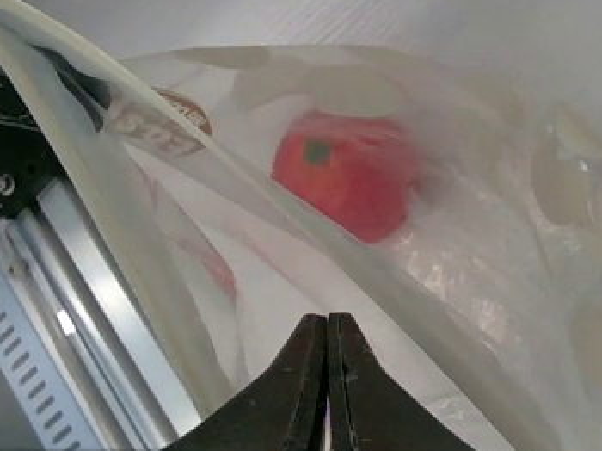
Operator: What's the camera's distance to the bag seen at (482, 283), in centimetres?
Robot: 32.5cm
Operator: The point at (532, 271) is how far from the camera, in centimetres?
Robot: 31.3cm
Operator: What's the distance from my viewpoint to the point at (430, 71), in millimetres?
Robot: 333mm
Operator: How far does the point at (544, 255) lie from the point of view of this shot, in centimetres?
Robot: 31.0cm
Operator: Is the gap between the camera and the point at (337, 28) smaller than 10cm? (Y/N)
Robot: N
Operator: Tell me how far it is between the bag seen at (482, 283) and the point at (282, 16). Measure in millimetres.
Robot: 178mm
